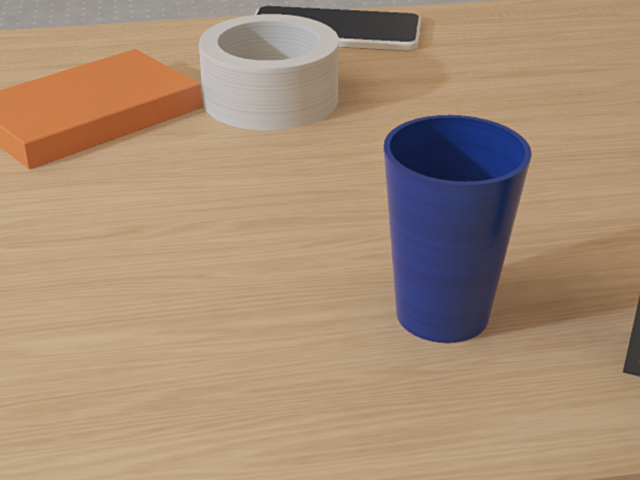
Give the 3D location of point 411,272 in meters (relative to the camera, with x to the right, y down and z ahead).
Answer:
(0.046, 0.016, 0.506)

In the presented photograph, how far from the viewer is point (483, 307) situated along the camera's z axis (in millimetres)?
519

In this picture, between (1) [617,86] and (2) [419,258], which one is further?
(1) [617,86]

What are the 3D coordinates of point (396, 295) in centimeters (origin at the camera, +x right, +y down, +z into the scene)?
(4.0, 2.9, 53.3)

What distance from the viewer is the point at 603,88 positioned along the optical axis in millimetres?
787

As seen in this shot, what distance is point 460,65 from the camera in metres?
0.82

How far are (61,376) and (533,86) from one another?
1.484 ft

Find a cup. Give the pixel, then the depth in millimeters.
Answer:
(451, 219), 475 millimeters

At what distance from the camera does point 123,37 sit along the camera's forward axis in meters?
0.87

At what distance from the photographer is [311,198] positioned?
0.65m

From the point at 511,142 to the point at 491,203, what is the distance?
4.9 cm

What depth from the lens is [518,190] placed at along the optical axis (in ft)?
1.58

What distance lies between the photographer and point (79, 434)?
470mm

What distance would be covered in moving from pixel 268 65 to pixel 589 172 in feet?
0.76

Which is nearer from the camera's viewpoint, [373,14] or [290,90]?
[290,90]

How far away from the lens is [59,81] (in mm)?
746

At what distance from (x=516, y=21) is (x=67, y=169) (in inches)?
17.25
